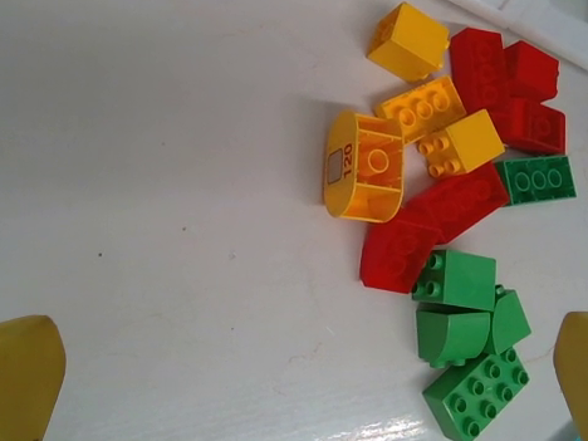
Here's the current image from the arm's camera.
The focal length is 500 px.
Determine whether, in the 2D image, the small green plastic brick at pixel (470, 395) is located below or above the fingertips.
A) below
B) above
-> A
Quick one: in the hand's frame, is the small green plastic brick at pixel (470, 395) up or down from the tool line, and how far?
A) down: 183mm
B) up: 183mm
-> A
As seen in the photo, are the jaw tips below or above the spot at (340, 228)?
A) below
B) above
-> A
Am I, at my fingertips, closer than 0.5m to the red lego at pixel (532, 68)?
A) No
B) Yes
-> B
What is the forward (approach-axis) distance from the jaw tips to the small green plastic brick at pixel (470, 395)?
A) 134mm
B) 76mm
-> A
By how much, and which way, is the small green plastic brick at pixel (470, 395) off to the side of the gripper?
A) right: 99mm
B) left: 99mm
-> A
